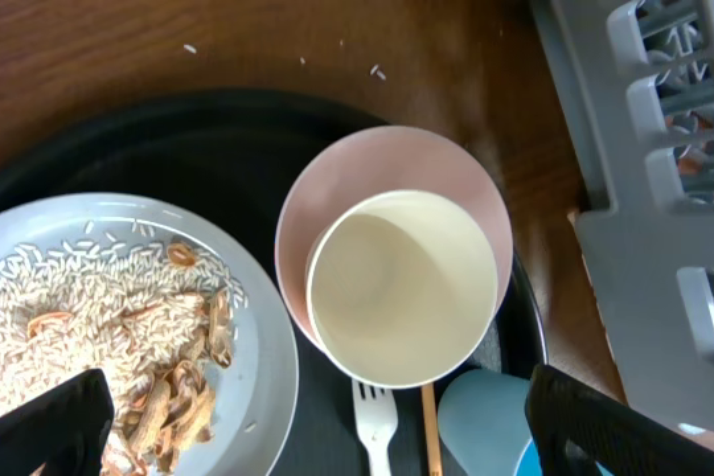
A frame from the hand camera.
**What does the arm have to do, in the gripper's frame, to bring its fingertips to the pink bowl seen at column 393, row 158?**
Right by 3.5 centimeters / up by 1.5 centimeters / forward by 13.5 centimeters

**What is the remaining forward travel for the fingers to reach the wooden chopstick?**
12.7 centimeters

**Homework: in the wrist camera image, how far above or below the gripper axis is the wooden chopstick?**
Down by 13.5 centimeters

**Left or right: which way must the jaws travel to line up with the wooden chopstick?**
Right

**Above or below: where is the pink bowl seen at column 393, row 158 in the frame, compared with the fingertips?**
Above

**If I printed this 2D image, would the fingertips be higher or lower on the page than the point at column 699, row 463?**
Higher

